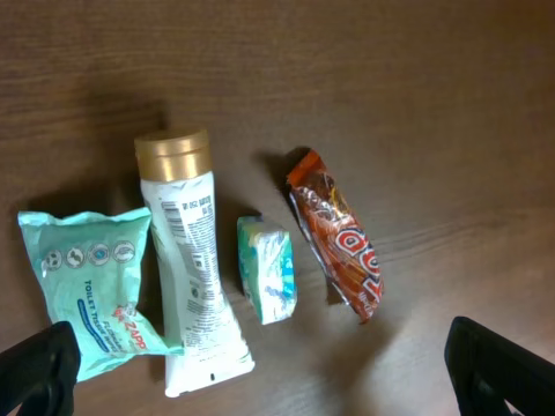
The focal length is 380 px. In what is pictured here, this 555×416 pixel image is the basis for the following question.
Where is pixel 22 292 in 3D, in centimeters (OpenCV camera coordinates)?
(-17.8, 5.9, 25.3)

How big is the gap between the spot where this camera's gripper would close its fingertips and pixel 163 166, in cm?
16.6

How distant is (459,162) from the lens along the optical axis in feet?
1.37

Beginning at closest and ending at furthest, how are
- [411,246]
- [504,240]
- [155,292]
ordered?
[155,292] → [411,246] → [504,240]

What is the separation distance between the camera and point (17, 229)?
0.804 feet

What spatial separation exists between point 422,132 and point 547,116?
207mm

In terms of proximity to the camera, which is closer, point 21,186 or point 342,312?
point 21,186

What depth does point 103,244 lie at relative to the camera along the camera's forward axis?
0.776ft

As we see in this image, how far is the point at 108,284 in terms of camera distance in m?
0.23

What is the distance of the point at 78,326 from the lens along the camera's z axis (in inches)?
9.48

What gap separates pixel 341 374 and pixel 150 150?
30.7 cm

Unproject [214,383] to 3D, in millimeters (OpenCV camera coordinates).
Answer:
(-54, 148, 315)

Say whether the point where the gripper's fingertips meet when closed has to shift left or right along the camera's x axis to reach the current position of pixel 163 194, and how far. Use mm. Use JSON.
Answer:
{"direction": "left", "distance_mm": 69}

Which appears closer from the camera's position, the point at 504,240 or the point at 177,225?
the point at 177,225

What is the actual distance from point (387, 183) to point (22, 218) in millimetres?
311

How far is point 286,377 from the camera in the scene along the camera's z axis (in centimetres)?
36.7

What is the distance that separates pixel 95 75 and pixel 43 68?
0.102ft

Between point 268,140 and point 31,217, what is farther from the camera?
point 268,140

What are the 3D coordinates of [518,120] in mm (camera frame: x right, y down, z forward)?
(283, -103, 447)

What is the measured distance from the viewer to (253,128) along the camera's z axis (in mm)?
306

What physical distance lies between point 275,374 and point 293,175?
0.644ft

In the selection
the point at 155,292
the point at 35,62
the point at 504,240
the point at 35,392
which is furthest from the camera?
the point at 504,240

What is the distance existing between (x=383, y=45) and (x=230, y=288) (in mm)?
259

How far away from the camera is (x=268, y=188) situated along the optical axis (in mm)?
322

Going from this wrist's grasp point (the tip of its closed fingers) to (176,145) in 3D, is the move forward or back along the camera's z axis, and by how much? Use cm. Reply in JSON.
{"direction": "forward", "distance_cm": 13.7}

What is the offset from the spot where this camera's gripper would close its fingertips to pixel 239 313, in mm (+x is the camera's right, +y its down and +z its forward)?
(-29, 60, 237)

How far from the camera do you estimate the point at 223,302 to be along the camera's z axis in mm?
270
